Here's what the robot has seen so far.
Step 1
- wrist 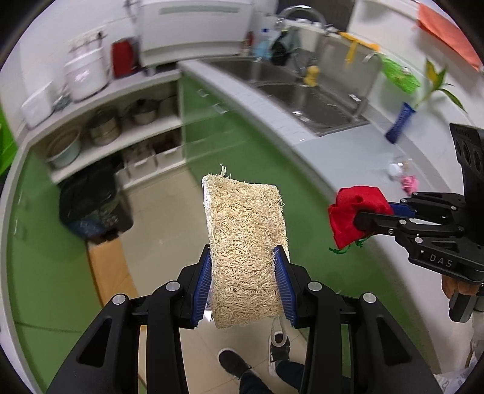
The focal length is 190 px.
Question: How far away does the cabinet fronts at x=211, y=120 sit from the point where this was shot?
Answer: 67 cm.

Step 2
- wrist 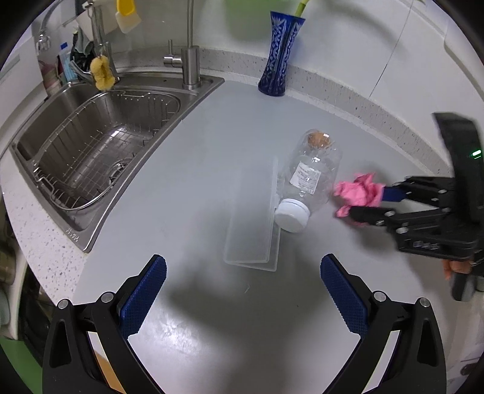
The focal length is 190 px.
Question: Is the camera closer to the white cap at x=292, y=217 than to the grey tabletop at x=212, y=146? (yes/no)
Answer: Yes.

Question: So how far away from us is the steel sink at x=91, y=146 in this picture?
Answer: 36 cm.

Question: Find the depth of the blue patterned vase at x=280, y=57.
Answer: 25 cm.

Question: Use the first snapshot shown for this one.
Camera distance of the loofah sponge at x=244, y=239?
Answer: 11 cm.

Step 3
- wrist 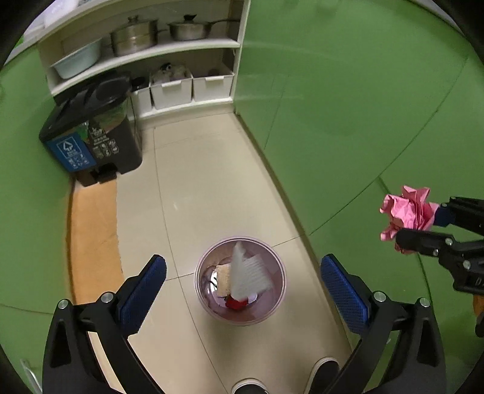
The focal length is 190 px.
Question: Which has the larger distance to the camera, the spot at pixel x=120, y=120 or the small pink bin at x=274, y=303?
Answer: The spot at pixel x=120, y=120.

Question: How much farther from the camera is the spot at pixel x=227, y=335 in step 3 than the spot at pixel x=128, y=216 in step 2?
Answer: 31 cm.

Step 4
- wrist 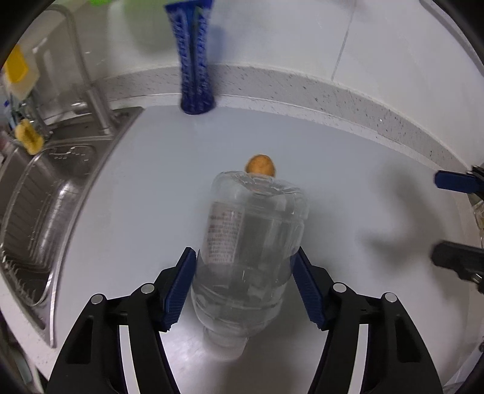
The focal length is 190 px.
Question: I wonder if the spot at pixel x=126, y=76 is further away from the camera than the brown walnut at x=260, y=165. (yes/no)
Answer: Yes.

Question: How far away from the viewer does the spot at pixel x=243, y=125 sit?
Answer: 24 cm.

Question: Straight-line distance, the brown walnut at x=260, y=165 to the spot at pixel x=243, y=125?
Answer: 9 cm.

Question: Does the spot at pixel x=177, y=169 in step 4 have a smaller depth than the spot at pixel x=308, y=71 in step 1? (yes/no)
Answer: Yes.

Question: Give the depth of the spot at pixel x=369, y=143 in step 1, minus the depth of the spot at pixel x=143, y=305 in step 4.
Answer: 40 cm.

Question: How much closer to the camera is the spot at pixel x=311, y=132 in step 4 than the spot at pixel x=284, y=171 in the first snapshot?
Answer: 19 cm.

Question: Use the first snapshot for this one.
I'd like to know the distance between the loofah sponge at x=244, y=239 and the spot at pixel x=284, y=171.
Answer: 35 cm.

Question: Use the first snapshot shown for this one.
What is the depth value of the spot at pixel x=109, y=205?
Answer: 79 cm.

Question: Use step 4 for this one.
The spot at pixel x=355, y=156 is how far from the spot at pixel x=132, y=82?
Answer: 41 cm.

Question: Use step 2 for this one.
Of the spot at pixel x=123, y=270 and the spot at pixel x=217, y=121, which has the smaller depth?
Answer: The spot at pixel x=123, y=270.

